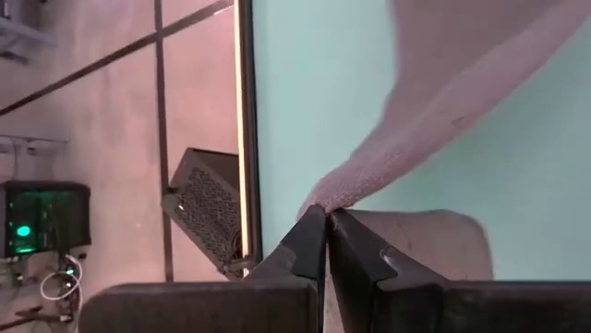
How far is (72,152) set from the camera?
2432mm

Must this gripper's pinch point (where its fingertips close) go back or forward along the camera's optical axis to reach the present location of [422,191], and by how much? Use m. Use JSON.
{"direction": "forward", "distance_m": 0.277}

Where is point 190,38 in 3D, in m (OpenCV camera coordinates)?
(-0.653, -0.794, 1.808)

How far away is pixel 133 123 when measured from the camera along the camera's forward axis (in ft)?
6.759

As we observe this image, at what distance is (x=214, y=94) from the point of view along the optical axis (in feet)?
5.543

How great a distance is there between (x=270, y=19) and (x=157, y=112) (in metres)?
1.646

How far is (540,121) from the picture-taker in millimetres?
331

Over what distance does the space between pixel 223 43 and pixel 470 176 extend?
5.364 feet

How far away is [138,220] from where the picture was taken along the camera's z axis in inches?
78.95

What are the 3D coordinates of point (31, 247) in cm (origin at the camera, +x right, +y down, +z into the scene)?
(-189.6, 55.7, 210.7)

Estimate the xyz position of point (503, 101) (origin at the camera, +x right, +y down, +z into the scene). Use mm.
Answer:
(242, -80, 349)

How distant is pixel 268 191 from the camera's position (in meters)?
0.520

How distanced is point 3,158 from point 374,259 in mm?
3295

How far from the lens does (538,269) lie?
324mm

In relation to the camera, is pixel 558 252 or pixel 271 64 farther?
pixel 271 64

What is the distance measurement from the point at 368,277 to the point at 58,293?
316.7 cm

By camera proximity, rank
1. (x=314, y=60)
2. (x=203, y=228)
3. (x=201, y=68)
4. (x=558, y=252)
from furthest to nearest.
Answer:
(x=201, y=68) > (x=203, y=228) > (x=314, y=60) > (x=558, y=252)

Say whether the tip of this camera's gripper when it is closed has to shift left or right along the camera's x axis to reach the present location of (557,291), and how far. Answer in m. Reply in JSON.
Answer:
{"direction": "right", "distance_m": 0.020}

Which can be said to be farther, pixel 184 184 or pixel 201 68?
pixel 201 68

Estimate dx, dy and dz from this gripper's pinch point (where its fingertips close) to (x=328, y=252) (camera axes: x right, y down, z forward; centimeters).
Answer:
(-0.1, 0.7, -1.6)

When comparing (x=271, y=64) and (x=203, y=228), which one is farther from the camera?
(x=203, y=228)

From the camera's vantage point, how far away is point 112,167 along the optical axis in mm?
2161

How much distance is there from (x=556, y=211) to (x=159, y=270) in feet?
6.740

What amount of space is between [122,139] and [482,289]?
8.028 ft

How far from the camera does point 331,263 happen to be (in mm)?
92

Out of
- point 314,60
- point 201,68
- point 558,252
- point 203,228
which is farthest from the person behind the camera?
point 201,68

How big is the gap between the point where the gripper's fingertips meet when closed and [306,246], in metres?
0.037
